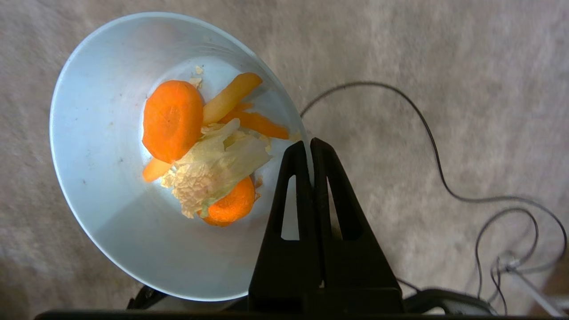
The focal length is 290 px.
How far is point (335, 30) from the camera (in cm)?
58.7
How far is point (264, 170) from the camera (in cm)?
14.7
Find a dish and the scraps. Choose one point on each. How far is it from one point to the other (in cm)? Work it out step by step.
Dish: pixel (102, 147), depth ≈ 14.2 cm
Scraps: pixel (200, 147), depth ≈ 13.8 cm
Offset across the image ≈ 5.1 cm
Depth offset = 14.2 − 13.8 = 0.4 cm
Total distance = √(offset across the image² + depth offset²) = √(5.1² + 0.4²) = 5.1 cm
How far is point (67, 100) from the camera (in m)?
0.119
